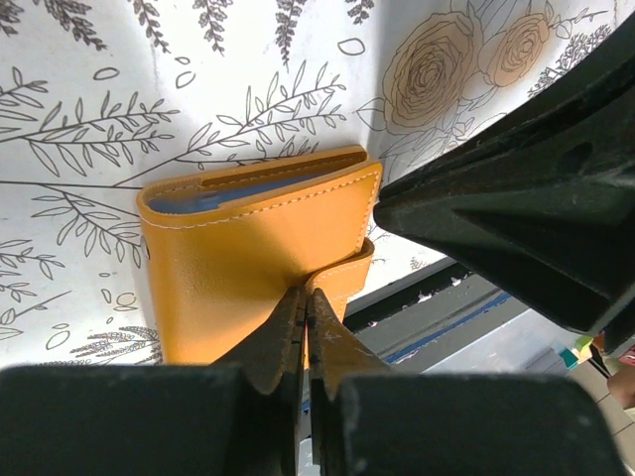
Is the distance from the camera to the surface at <351, 320> smaller than the distance from the camera to the surface at <302, 118>? Return a boolean. -> False
Please determine how far apart the surface at <261, 168> and the surface at <213, 97> are. Use metres. Answer in a sentence. -> I get 0.025 m.
Based on this photo, what's the distance between the surface at <351, 320> and the surface at <351, 136>, in metres? Tell me briefly. -> approx 0.122 m
What is the direct line distance between the surface at <229, 357> and the surface at <173, 127>, in metres? Tell me briefly. -> 0.057 m or so.
